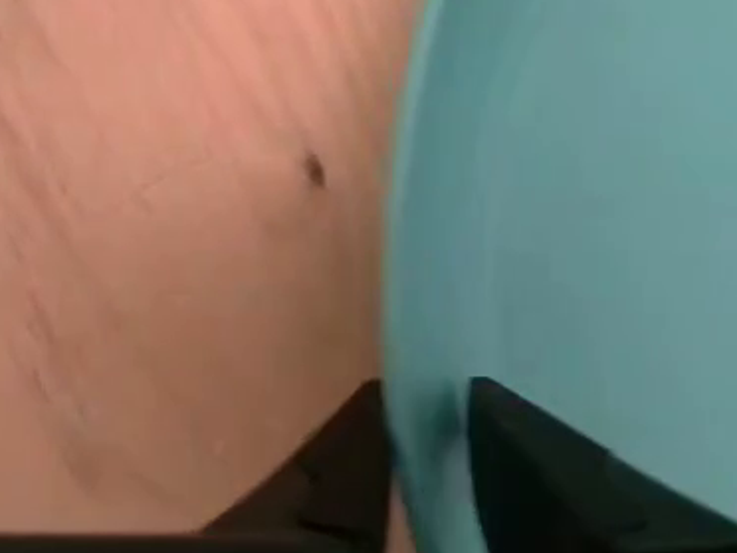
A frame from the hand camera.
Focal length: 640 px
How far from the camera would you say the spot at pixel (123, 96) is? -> The distance from the camera to the spot at pixel (123, 96) is 11.1 centimetres.
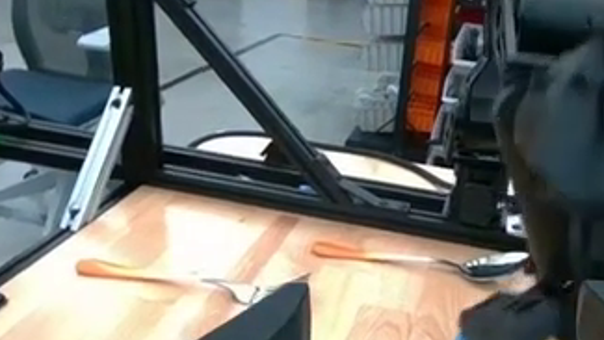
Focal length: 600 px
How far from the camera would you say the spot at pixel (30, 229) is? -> The distance from the camera to the spot at pixel (30, 229) is 220.2 centimetres.
